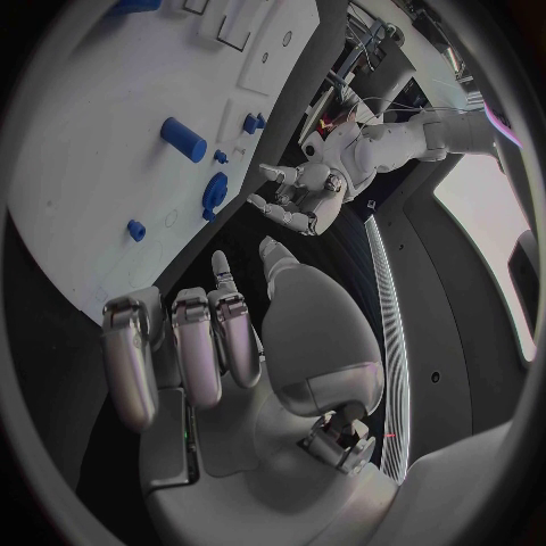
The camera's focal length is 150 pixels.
### Camera distance of the surface at <229, 126>, in centimetres? No need to be exact. Leave out the unit.
16

### Estimate depth: the surface at <143, 246>. Give it in centimetres. No need to be exact. Leave out the unit.
14

### does the surface at <146, 283> sit closer to the lens than the surface at <203, 216> does
(Y/N)
Y

### Depth-wise, how much farther is the surface at <386, 337> than the surface at <247, 158>, in centimetres? No need to be exact. Leave out the unit.
89

### How far does the surface at <204, 204> lie from the point of view of this shot, in centimetres? No need to be exact. Leave out the unit.
24

